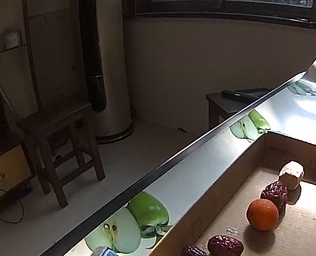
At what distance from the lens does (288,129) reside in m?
0.44

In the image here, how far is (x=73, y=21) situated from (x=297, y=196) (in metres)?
1.81

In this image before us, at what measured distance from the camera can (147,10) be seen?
2.02 meters

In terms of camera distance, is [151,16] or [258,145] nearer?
[258,145]

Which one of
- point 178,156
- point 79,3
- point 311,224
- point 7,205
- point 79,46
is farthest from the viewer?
point 79,46

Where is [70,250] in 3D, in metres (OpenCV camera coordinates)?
(-0.088, 0.108, 0.237)

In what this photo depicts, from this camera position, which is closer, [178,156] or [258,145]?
[258,145]

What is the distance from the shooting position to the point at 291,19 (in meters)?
1.23

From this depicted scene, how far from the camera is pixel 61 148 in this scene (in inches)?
74.49

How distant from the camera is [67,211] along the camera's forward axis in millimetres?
1415

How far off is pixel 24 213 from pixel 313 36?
178.5 cm

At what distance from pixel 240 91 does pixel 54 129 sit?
0.95m

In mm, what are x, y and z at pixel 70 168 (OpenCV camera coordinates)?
(-574, 235, 1740)

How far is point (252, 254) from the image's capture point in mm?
227

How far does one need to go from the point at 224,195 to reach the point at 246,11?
58.86 inches

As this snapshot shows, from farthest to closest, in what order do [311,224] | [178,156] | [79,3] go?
[79,3] → [178,156] → [311,224]

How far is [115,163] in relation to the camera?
178.0cm

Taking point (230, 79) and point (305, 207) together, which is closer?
point (305, 207)

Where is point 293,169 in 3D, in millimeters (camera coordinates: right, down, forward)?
(154, 47, 295)

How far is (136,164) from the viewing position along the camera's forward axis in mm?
1740

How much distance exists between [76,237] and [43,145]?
116.9 centimetres

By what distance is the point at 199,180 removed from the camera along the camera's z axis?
12.74 inches

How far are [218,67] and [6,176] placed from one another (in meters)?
1.38
